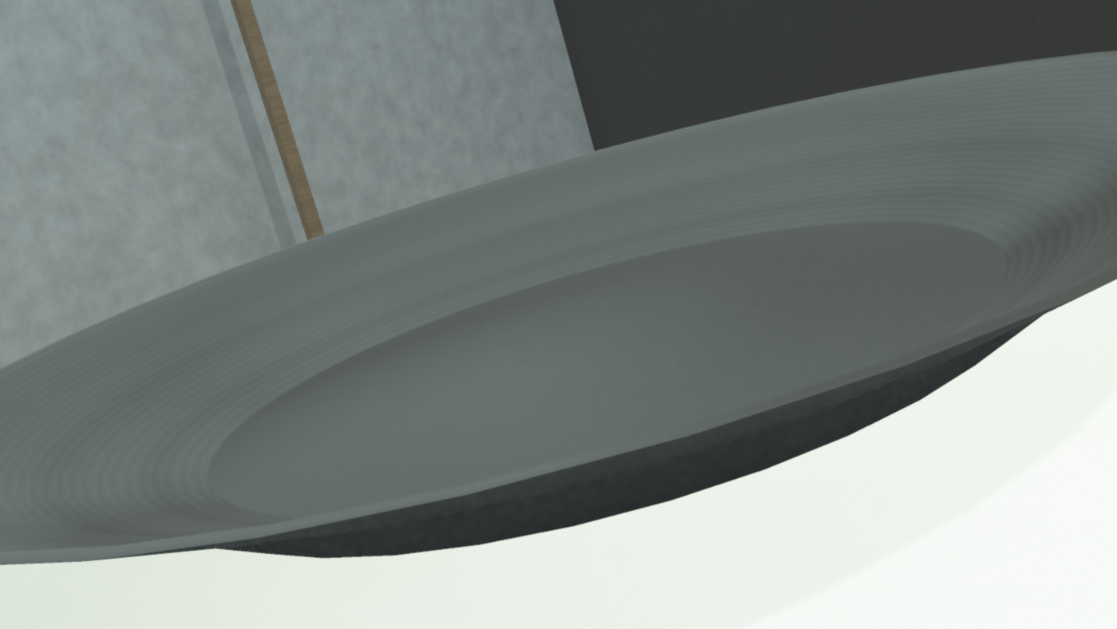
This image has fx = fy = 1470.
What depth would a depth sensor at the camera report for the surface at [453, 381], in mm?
About 238 millimetres.
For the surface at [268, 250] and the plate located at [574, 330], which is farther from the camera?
The surface at [268, 250].
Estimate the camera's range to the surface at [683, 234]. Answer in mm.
About 297 millimetres.
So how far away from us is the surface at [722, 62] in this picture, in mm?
About 4179 millimetres.
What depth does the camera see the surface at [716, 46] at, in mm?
About 4174 millimetres.
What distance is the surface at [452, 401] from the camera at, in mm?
About 225 millimetres.
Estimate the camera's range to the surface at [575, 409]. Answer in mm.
About 203 millimetres.
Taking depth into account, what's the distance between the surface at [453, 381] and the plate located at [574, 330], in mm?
About 24 millimetres.
